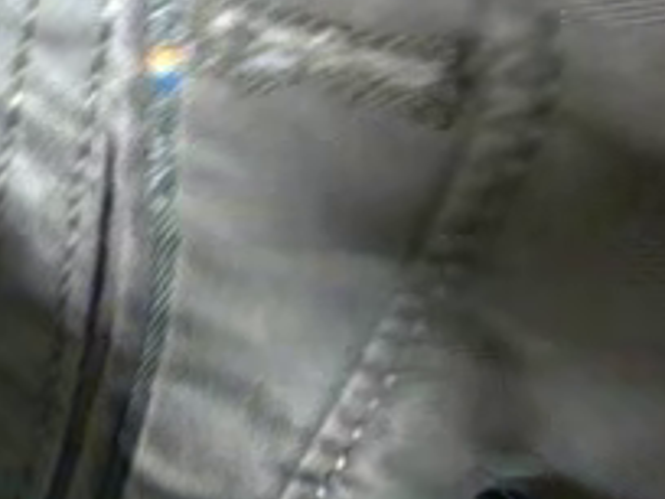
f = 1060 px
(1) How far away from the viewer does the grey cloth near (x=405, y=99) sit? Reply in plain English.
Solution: Measured from the camera, the grey cloth near (x=405, y=99) is 0.106 m away.
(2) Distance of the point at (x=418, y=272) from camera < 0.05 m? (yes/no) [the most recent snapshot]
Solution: no
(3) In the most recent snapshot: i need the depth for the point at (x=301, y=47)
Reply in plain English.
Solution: From where the picture was taken, the point at (x=301, y=47) is about 0.109 m away.
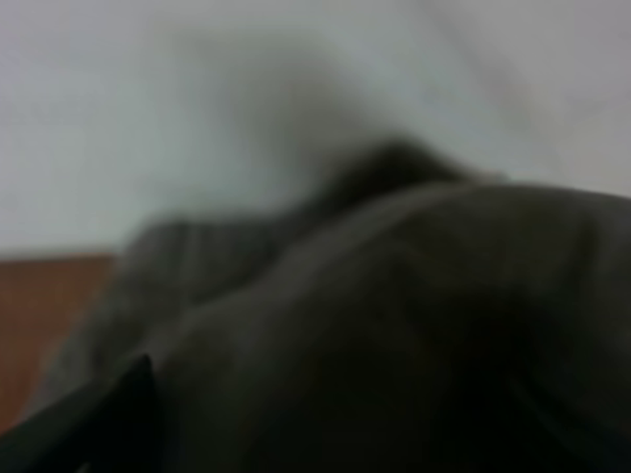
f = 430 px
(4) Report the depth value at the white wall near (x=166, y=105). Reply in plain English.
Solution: From the lens, the white wall near (x=166, y=105) is about 0.189 m away.
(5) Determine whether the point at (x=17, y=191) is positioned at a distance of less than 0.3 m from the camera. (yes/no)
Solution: yes
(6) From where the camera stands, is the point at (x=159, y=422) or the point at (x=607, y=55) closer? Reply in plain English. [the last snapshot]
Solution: From the camera's viewpoint, the closer of the point at (x=159, y=422) and the point at (x=607, y=55) is the point at (x=159, y=422).
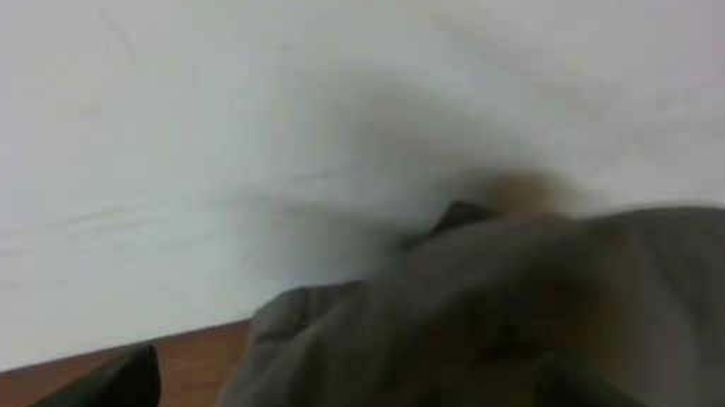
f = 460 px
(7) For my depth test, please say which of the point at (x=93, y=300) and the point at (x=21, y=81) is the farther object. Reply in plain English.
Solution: Between the point at (x=93, y=300) and the point at (x=21, y=81), the more distant from the lens is the point at (x=93, y=300).
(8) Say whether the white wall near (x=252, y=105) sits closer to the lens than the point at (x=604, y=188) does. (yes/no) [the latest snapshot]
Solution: yes
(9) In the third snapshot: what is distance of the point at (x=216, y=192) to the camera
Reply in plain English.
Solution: The camera depth at the point at (x=216, y=192) is 0.258 m.
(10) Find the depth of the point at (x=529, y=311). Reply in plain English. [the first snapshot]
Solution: Along the camera's viewing axis, the point at (x=529, y=311) is 0.105 m out.
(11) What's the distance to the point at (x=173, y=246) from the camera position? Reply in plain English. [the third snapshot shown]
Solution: The distance from the camera to the point at (x=173, y=246) comes out to 0.282 m.
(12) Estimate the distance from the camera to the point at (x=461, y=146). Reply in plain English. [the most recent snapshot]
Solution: The distance from the camera to the point at (x=461, y=146) is 0.277 m.
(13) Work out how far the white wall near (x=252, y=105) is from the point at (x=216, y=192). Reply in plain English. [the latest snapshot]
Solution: distance from the white wall near (x=252, y=105) to the point at (x=216, y=192) is roughly 0.063 m
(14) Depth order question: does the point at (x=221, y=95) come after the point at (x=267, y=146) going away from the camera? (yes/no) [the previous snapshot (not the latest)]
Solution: no
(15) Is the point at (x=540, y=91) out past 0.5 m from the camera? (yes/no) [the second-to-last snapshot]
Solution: no
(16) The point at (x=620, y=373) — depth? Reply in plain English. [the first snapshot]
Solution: The image puts the point at (x=620, y=373) at a depth of 0.102 m.
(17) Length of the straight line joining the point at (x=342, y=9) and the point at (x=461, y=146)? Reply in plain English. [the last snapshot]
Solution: Straight-line distance, the point at (x=342, y=9) to the point at (x=461, y=146): 0.114 m.
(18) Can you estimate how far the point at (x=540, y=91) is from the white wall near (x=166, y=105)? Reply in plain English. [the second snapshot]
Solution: As the crow flies, the white wall near (x=166, y=105) to the point at (x=540, y=91) is 0.190 m.
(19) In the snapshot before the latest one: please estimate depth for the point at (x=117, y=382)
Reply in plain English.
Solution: Seen from the camera, the point at (x=117, y=382) lies at a depth of 0.081 m.
